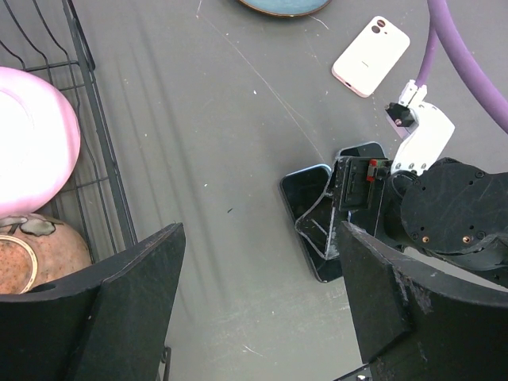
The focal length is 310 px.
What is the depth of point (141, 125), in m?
0.422
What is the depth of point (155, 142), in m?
0.419
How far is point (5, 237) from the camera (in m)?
0.278
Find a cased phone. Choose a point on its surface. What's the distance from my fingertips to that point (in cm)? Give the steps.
Where the fingertips would meet: at (260, 231), depth ≈ 14.9 cm
Cased phone: at (371, 55), depth ≈ 50.1 cm
Ahead = object depth - fingertip depth = 50.1 - 14.9 = 35.2 cm
Right of the fingertips ≈ 18.3 cm
Down from the fingertips ≈ -23.9 cm
Total distance = sqrt(ahead^2 + right^2 + down^2) = sqrt(35.2^2 + 18.3^2 + (-23.9)^2) = 46.3 cm
